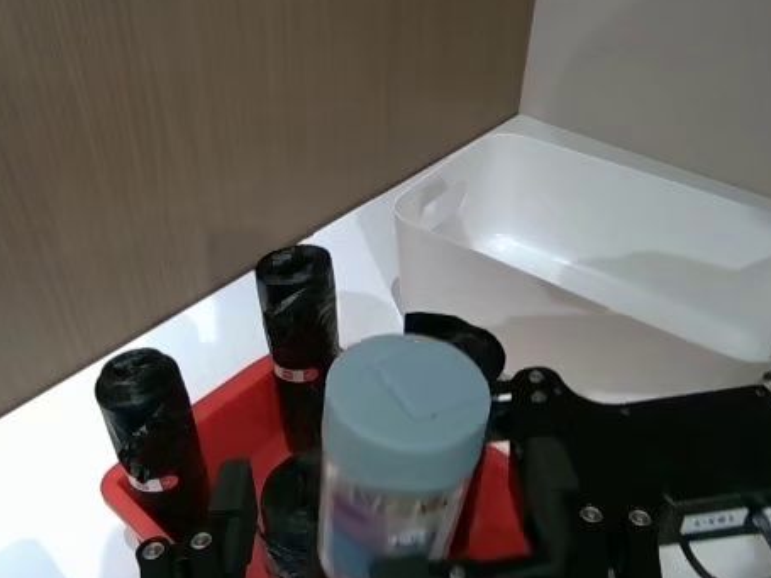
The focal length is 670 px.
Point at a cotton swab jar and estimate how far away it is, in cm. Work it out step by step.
Pixel: (395, 483)
Edge pixels: (322, 463), (471, 476)
Size in pixels = sqrt((471 - 322)^2 + (476 - 463)^2) = 150 px
Actual size: about 4.0 cm
Distance = focal length * actual size / size in pixels = 670 * 4.0 / 150 = 17.9 cm
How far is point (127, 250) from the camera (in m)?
0.546
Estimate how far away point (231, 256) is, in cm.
64.1
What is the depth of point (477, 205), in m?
0.669
